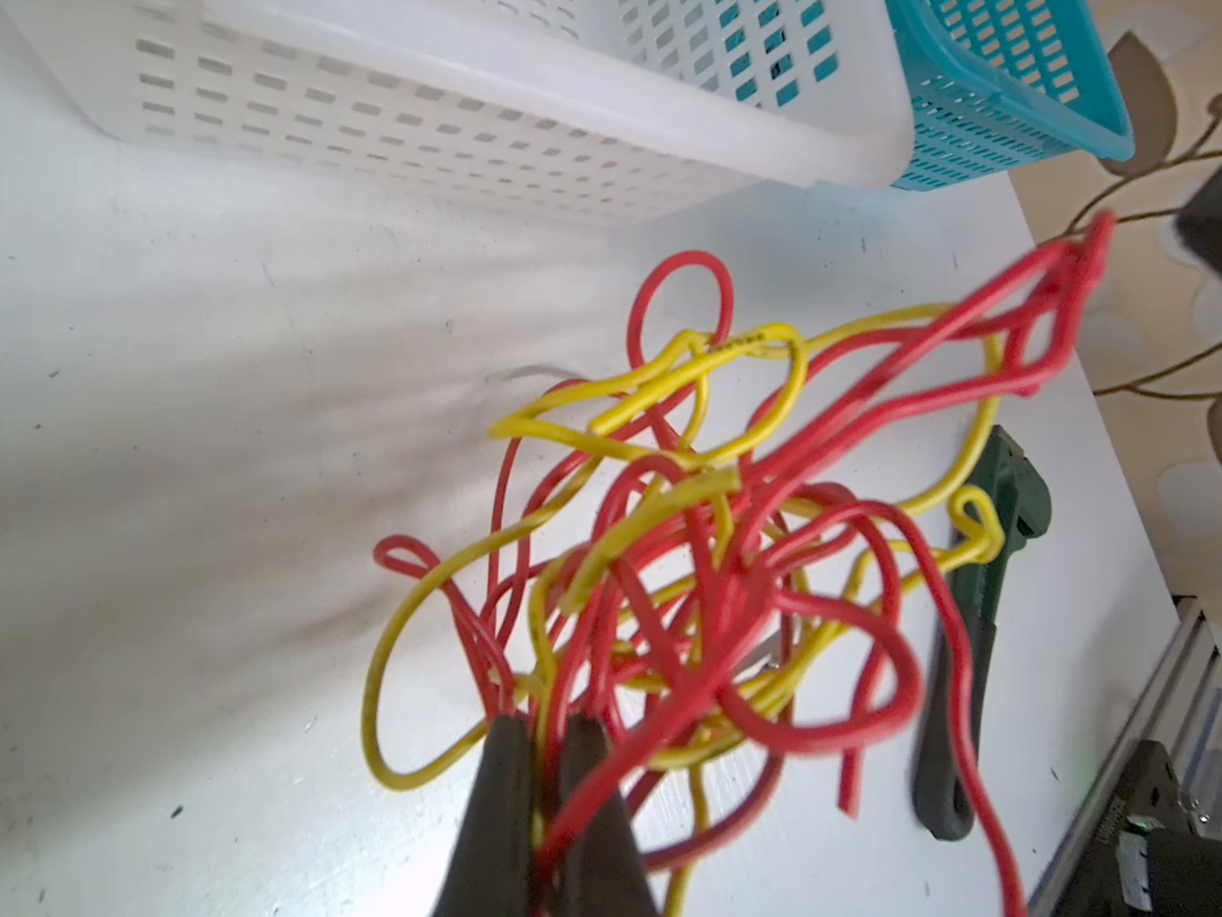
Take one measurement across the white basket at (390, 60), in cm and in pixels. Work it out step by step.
Actual size ≈ 23.4 cm
Edges: (36, 46), (893, 46)
Size in pixels = 893 - 36 = 857 px
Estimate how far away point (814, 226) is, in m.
0.348
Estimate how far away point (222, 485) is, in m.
0.161
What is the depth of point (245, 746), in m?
0.151
